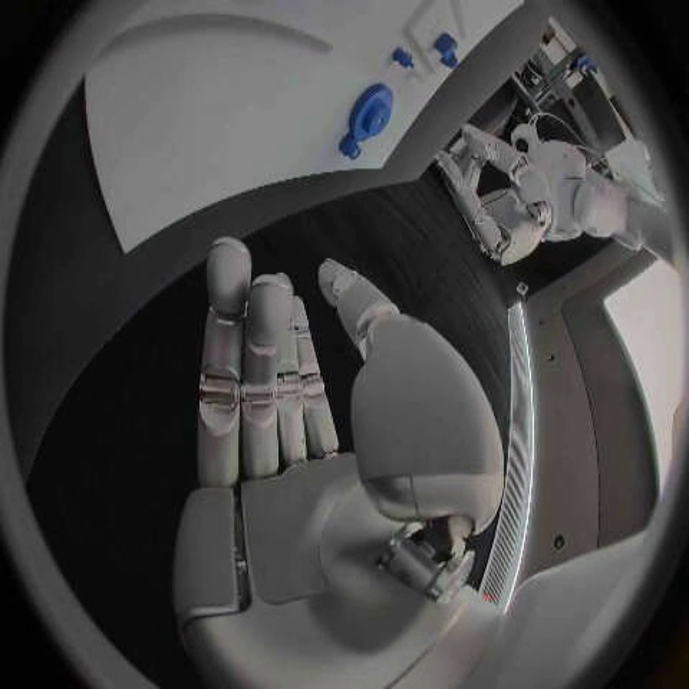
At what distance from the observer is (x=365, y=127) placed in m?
0.160

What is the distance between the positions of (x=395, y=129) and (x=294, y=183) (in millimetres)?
180

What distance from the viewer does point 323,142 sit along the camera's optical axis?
0.162 metres

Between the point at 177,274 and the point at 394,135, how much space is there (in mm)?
342

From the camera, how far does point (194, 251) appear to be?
153 mm

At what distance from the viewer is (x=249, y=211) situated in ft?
0.587

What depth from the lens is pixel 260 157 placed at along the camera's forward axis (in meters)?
0.125

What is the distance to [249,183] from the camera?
138 mm

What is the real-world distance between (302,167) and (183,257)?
0.143 metres

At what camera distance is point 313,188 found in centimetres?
24.0

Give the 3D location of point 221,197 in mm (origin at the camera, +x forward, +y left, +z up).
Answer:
(126, 97, 97)

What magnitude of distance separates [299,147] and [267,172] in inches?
1.43

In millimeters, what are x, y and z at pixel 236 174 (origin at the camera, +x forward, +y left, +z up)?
(121, 83, 110)

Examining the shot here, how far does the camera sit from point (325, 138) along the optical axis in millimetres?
158

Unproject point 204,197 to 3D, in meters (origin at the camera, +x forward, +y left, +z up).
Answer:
(0.113, 0.104, 0.091)

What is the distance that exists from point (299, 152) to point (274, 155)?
0.029 meters

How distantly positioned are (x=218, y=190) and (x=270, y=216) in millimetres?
101

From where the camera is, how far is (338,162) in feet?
0.692
